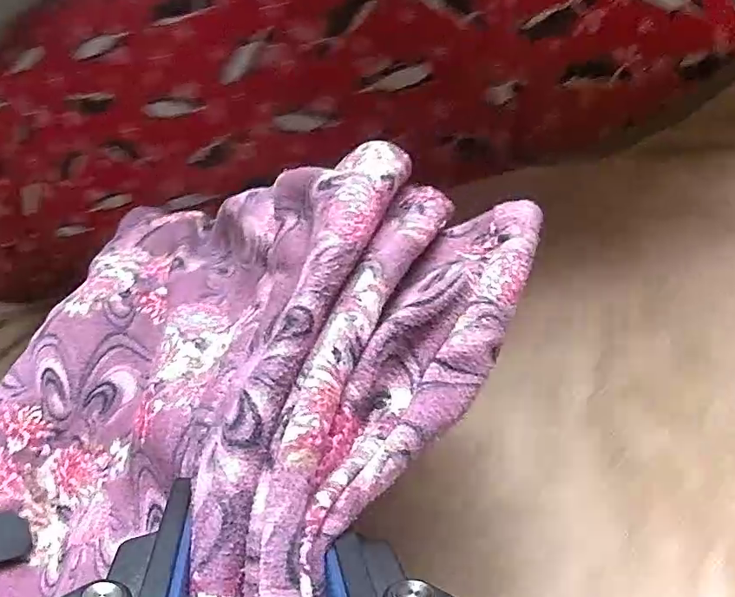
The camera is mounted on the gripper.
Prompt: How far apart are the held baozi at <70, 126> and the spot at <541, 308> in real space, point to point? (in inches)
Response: The camera can't see the held baozi from here.

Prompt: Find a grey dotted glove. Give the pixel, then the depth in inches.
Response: This photo doesn't show any grey dotted glove.

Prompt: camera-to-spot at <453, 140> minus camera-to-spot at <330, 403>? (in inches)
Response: ~11.0 in.

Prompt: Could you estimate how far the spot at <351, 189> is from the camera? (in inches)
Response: ~5.1 in.

